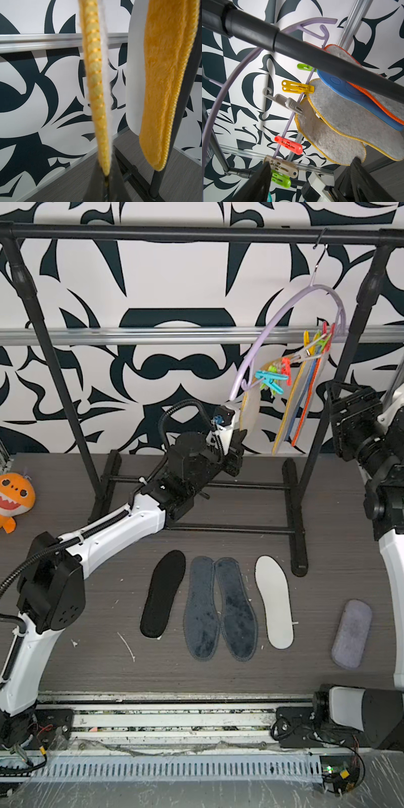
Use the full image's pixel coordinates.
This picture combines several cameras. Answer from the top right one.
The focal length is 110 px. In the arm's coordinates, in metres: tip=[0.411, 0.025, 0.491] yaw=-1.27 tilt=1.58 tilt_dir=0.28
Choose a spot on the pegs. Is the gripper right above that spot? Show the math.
Pegs: pixel (296, 88)
Going straight down, the gripper lands at: (350, 176)
Offset right in the image ~ 0.014 m (as if seen from straight overhead; perspective puts the point's pixel left of the landing spot)
Offset up in the image ~ 0.116 m
Image right, in the arm's axes = (cos(yaw), sin(yaw)) = (cos(-1.27), sin(-1.27)) = (0.296, -0.955)
Image up, in the arm's axes = (-sin(yaw), cos(yaw)) = (0.955, 0.296)
Move = offset right * image right + offset up * image up = 0.014 * (0.296, -0.955) + 0.116 * (0.955, 0.296) = (0.115, 0.021) m
New position = tip + move = (0.411, 0.025) + (0.115, 0.021) = (0.526, 0.046) m
Length of the move = sqrt(0.115**2 + 0.021**2) = 0.117 m
Lined up (within 0.02 m)? 0.117 >= 0.02, so no
